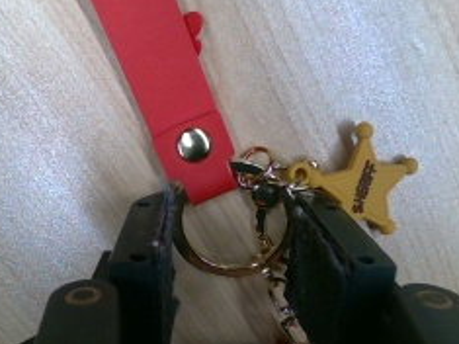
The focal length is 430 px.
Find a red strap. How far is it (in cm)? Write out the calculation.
Position in the image: (155, 43)
Endpoints: (134, 95), (200, 67)
Size in the image = √((200 − 134)² + (95 − 67)²) = 72 px
Actual size ≈ 1.6 cm
Distance = focal length × actual size ÷ size in the image = 430 × 1.6 ÷ 72 = 9.6 cm
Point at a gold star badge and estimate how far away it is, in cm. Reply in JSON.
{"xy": [360, 186], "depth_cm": 10.5}
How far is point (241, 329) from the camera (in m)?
0.119
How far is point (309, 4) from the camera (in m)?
0.094
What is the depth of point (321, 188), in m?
0.100
